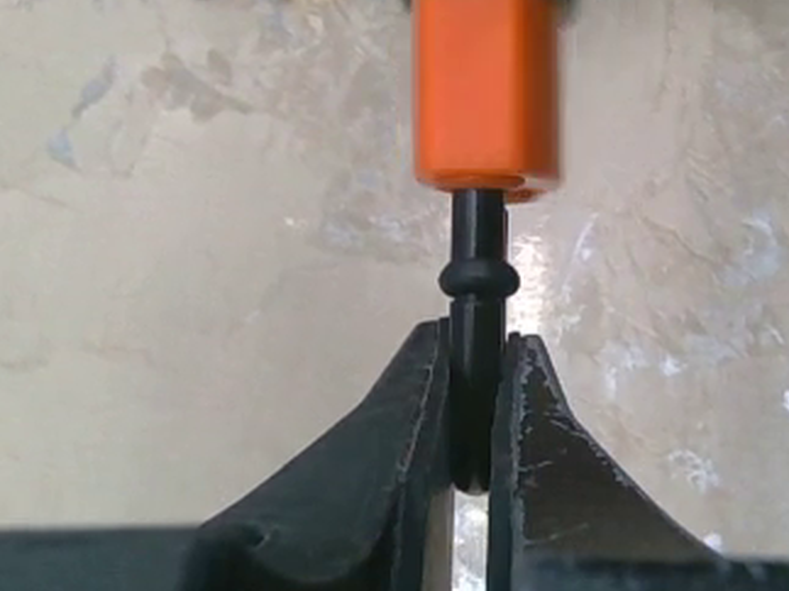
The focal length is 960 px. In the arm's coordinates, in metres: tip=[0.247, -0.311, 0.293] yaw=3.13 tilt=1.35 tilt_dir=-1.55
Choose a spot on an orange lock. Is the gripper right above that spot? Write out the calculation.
Orange lock: pixel (487, 96)
Spot straight below the gripper: (480, 353)
Offset right in the picture: about 0.010 m
Offset up in the picture: about 0.016 m
Picture right, in the arm's axes = (cos(yaw), sin(yaw)) = (cos(3.13), sin(3.13)) = (-1.000, 0.012)
Picture up, in the arm's axes = (-sin(yaw), cos(yaw)) = (-0.012, -1.000)
Move = offset right * picture right + offset up * picture up = 0.010 * (-1.000, 0.012) + 0.016 * (-0.012, -1.000) = (-0.010, -0.016) m
Target = tip + move = (0.247, -0.311) + (-0.010, -0.016) = (0.237, -0.327) m
Length of the move = sqrt((-0.010)^2 + (-0.016)^2) = 0.019 m
Lined up (within 0.02 m)? 0.019 < 0.02, so yes
